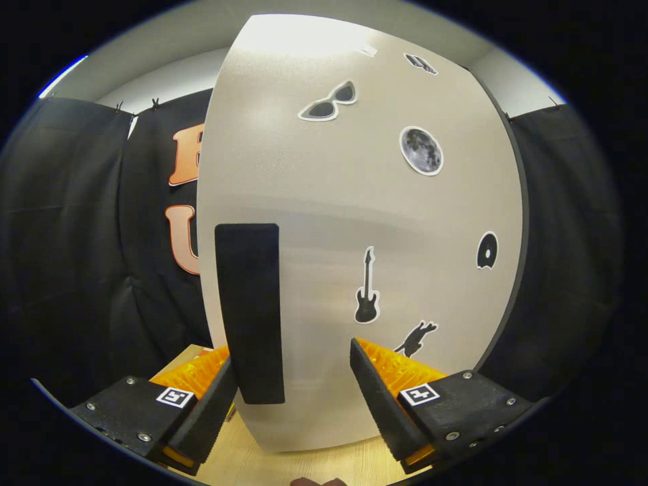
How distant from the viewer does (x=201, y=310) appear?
661 mm

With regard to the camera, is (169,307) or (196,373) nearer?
(196,373)

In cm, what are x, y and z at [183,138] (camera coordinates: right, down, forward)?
(-52.4, -48.1, 64.3)

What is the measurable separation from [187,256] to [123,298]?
378 millimetres

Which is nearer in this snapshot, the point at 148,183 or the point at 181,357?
the point at 181,357

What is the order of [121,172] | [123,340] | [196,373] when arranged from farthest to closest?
[121,172], [123,340], [196,373]

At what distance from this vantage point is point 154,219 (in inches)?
25.35

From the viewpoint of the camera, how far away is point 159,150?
0.64m

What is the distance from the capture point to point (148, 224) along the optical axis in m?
0.64

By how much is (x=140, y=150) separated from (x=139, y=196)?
0.898 feet

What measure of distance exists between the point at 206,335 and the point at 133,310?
1.126ft

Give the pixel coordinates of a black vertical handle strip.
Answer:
[250, 310]

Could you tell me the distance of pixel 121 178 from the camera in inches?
24.26

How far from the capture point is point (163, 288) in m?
0.66

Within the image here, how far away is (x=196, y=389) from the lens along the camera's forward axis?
0.231 ft

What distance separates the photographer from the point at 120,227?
61.0 cm

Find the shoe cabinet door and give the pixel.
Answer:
[343, 202]

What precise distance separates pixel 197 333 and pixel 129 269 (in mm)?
408

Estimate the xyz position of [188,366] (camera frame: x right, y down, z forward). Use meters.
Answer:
(-0.074, 0.080, 0.088)
